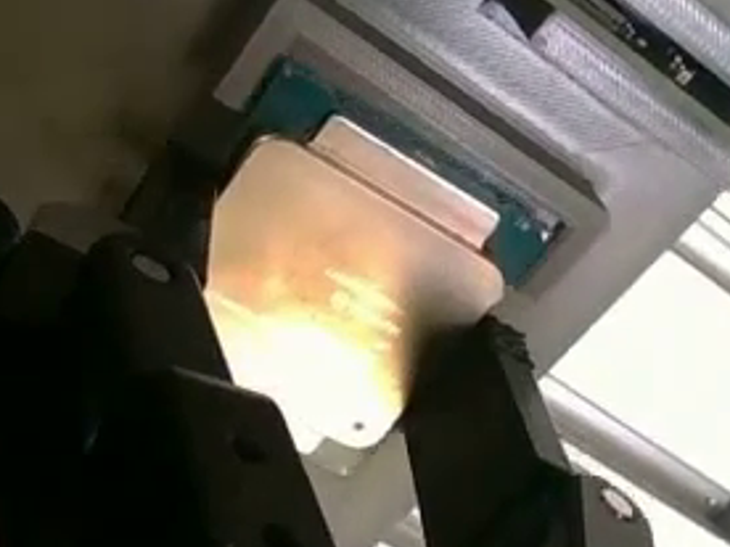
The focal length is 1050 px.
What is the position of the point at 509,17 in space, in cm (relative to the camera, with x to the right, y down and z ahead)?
(2.0, -3.6, 15.0)

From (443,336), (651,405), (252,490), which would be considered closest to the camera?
(252,490)

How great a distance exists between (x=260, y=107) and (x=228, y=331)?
0.101 feet

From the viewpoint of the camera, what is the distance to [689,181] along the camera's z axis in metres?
0.165

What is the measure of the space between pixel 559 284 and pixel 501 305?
0.010 metres

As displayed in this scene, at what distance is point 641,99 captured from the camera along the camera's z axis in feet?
0.443

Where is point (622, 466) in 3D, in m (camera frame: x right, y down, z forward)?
(0.049, 0.037, 0.203)

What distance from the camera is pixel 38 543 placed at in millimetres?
95

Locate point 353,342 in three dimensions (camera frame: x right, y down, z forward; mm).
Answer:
(-2, 10, 149)

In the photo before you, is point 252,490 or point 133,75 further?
point 133,75

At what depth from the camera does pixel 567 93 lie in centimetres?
15.6

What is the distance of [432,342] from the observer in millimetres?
152

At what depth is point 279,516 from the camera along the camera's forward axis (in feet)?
0.264

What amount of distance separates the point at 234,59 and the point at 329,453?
0.066 m

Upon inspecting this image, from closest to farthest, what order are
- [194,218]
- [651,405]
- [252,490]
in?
1. [252,490]
2. [194,218]
3. [651,405]

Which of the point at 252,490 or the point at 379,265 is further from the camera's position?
the point at 379,265

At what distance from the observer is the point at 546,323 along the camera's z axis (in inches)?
6.85

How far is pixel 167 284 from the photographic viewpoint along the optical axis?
11.5cm

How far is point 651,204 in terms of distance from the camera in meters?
0.166

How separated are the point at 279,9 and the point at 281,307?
0.040m

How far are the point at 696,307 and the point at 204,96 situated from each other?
0.306ft

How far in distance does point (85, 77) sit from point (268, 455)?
0.268 ft
